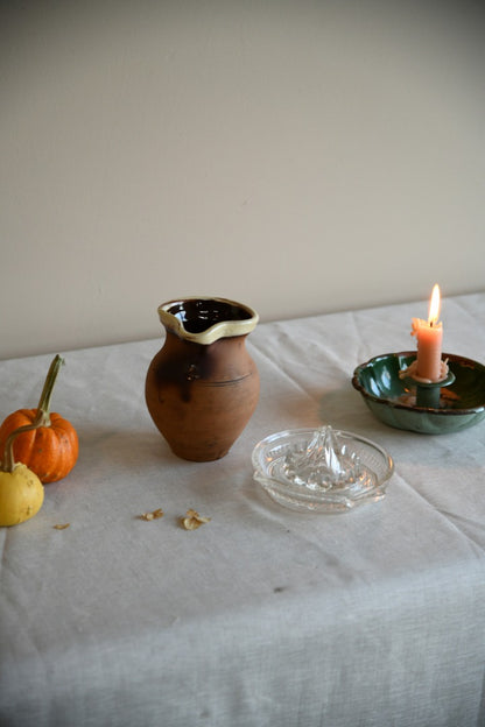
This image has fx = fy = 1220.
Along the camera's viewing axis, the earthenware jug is 1.25 m out.
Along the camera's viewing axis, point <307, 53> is 1.72 m out.
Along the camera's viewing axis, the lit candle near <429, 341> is 1.35 m out.
